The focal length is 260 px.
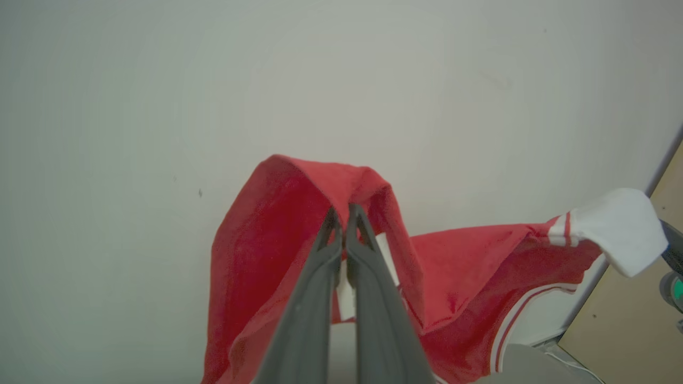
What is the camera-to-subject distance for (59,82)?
21.9 cm

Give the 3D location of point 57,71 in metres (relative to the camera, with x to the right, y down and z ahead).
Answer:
(-0.246, -0.099, 0.216)

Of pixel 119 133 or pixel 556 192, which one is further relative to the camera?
pixel 556 192

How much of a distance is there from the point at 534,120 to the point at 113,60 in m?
0.597

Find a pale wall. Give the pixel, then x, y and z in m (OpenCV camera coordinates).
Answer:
(319, 80), at (-0.022, -0.119, 0.300)

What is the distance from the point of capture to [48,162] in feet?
0.776

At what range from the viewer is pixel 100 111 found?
9.37 inches

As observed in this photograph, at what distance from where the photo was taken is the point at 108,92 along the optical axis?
235 mm

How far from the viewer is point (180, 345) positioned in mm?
355

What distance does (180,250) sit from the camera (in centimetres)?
31.0

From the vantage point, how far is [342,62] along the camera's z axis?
30.5 cm

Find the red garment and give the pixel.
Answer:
(256,250)

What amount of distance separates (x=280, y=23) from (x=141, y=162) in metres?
0.205

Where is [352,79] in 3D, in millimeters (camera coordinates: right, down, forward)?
(16, -126, 314)

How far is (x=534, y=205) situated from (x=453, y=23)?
40.5 cm

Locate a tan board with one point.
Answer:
[630, 319]

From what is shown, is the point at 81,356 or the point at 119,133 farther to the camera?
the point at 81,356

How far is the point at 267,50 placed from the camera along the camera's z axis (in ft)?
0.893

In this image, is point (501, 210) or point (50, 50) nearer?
point (50, 50)

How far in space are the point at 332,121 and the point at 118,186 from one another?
0.239 metres
